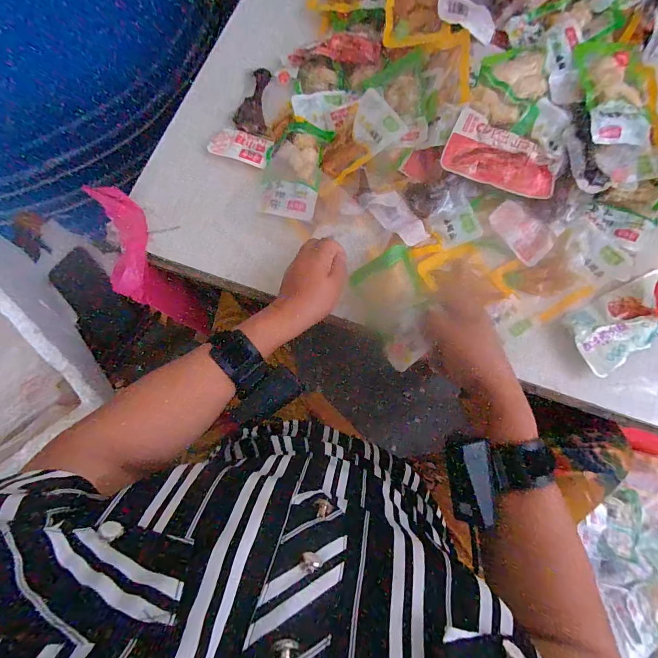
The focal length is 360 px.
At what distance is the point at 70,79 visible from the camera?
2.120ft

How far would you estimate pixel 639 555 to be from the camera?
0.67m

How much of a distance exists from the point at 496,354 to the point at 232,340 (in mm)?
247

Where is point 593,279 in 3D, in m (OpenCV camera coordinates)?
(0.314, -0.059, 0.425)

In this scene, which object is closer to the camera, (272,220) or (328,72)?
(272,220)

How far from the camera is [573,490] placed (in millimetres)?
431

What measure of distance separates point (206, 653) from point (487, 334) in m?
0.31

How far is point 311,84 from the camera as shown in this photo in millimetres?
494

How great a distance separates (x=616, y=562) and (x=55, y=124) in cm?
130.4

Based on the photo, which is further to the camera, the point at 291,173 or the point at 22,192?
the point at 22,192

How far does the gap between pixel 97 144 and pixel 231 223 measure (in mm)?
516

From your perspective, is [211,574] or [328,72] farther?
[328,72]

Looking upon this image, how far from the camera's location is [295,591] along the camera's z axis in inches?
7.17

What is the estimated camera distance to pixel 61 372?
1.568ft

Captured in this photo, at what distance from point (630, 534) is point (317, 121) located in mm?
874

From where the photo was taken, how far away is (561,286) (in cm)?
42.9

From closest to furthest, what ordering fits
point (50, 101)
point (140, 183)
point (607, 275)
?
point (607, 275) < point (140, 183) < point (50, 101)

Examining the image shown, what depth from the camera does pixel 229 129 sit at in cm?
47.0

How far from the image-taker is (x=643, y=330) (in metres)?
0.41

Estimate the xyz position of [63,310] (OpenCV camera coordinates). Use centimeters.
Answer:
(-42.3, -3.0, 56.8)

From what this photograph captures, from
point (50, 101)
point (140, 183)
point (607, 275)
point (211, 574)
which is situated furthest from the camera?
point (50, 101)

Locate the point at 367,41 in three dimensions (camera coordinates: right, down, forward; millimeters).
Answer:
(52, -381, 474)

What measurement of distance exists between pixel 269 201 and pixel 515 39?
378mm
